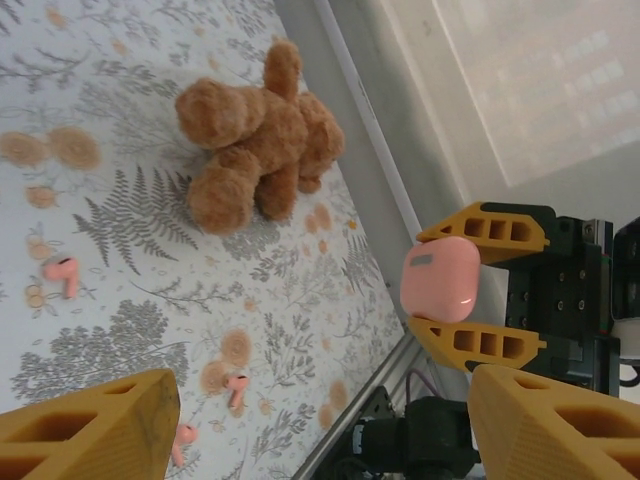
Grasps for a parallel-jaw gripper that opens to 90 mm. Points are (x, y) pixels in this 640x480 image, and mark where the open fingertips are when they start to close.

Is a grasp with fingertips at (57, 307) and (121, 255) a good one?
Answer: No

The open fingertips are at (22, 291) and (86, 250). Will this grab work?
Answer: Yes

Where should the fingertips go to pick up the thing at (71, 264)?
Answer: [[34, 287], [83, 259]]

